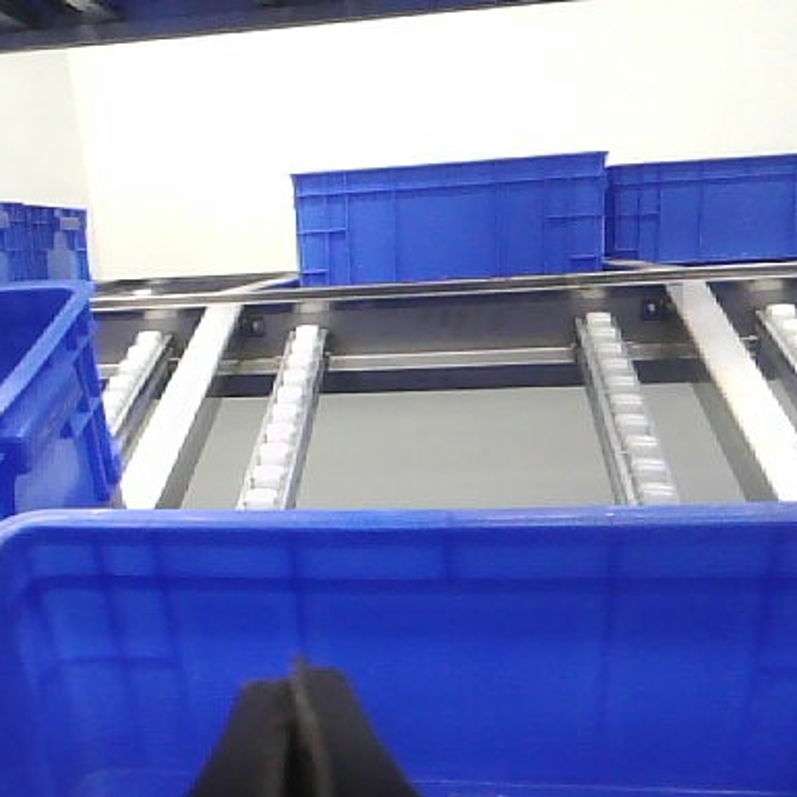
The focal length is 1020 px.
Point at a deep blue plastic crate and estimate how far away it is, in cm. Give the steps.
Pixel: (508, 216)
Edge pixels: (299, 230), (603, 211)
Size in the image = √((603 − 299)² + (230 − 211)²) = 305 px
Real size ≈ 42.4 cm
Depth = focal length × real size ÷ size in the image = 1020 × 42.4 ÷ 305 = 141.8 cm
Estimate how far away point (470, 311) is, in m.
1.096
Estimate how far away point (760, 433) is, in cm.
77.1
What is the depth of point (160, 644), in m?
0.501
